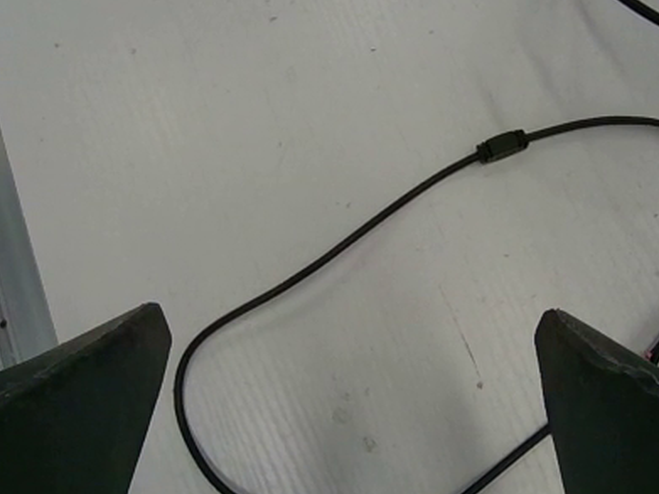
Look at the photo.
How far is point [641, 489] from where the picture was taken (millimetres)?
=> Point [641, 489] sits about 91 mm away.
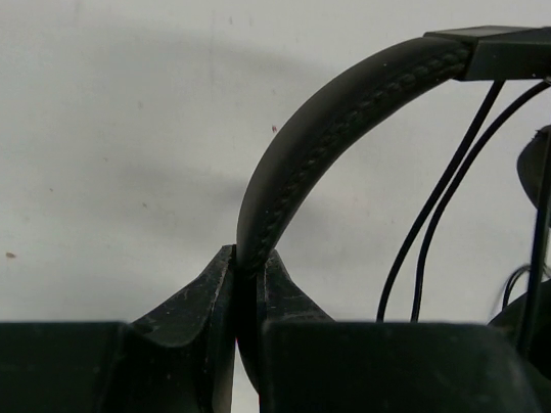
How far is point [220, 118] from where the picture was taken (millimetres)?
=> Point [220, 118] sits about 340 mm away.
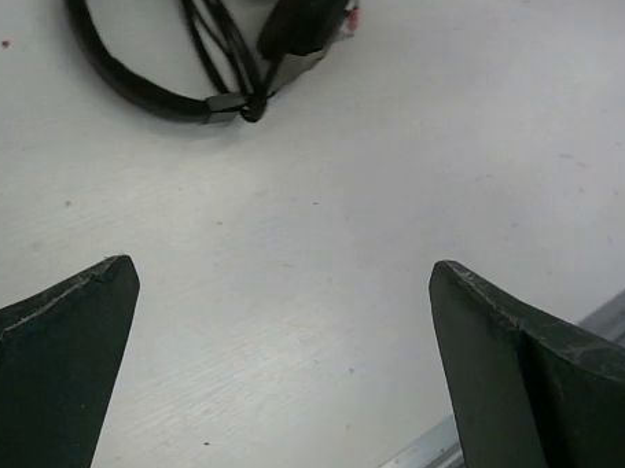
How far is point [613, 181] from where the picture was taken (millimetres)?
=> Point [613, 181] sits about 545 mm away.
